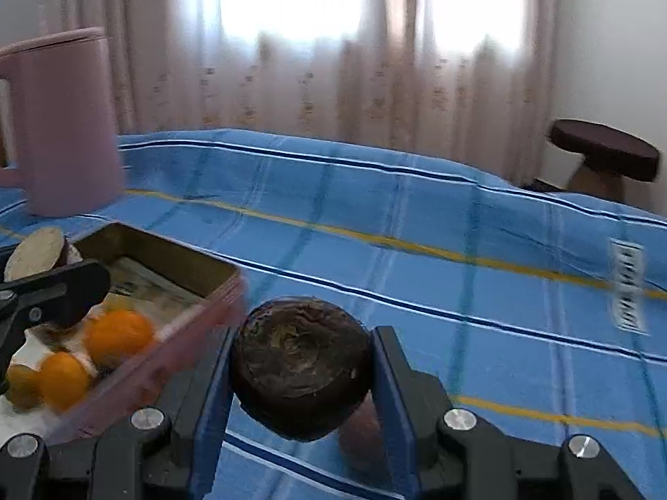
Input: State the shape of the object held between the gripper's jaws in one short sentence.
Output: It is roundish.
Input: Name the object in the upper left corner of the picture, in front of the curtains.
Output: A pink pitcher
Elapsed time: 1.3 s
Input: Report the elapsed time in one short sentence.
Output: The elapsed time is 1.3 s.
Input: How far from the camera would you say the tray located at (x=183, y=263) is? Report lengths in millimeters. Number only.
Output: 313
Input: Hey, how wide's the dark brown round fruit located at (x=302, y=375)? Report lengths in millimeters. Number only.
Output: 38
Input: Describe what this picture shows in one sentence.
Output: A gripper holds a dark, round, fruit-like object over a blue striped cloth, with a pink pitcher and an open container of orange and other round items on the left, and curtains in the background.
